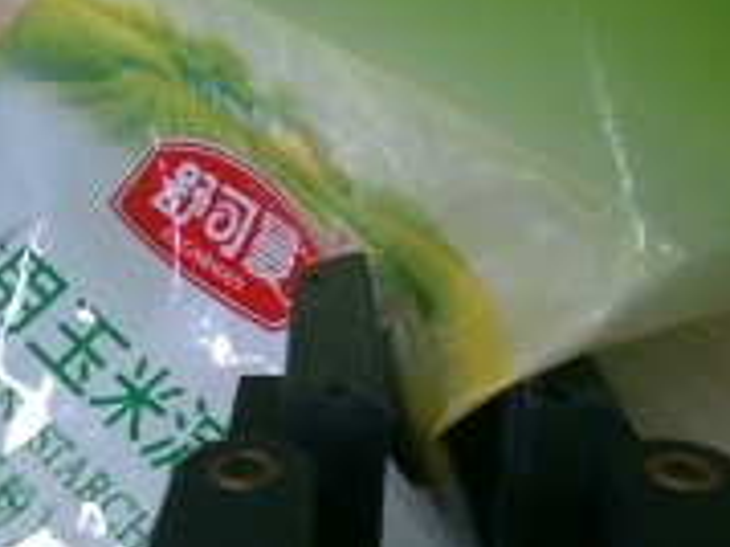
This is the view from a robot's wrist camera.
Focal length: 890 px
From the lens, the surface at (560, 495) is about 2.9 inches away.
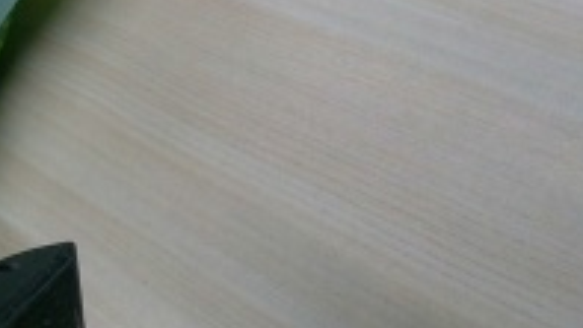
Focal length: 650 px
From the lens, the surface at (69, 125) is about 8.6 inches away.
